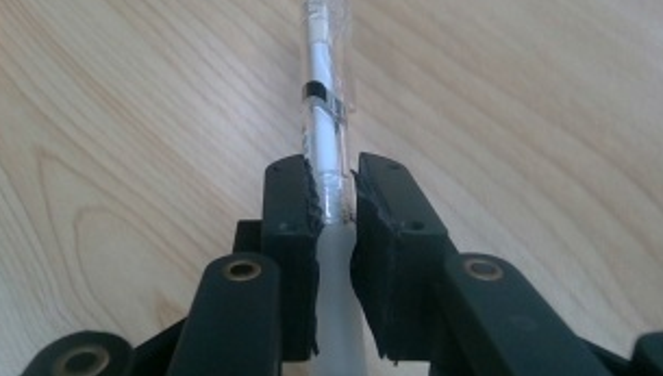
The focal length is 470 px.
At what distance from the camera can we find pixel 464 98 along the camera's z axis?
0.552 feet

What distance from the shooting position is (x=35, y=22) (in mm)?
177

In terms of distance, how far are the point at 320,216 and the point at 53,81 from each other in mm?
134

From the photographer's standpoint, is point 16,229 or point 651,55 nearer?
point 16,229

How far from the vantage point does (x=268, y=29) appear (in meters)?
0.179

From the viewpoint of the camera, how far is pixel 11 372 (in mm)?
127

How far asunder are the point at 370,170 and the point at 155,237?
0.083 m

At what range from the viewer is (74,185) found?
15.0 cm

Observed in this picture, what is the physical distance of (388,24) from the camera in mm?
181

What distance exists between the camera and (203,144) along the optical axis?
0.518ft

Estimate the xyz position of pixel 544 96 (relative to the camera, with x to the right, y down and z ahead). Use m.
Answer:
(0.074, -0.032, 0.169)

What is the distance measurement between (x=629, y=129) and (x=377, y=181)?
11.9 centimetres

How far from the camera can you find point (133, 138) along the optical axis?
0.518 feet

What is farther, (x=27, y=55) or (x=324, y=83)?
(x=27, y=55)

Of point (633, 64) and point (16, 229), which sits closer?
point (16, 229)

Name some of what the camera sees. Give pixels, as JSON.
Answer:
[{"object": "clear plastic pen", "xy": [322, 81]}]

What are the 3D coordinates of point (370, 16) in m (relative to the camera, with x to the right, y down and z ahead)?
(0.015, -0.067, 0.182)

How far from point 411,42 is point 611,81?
71 millimetres
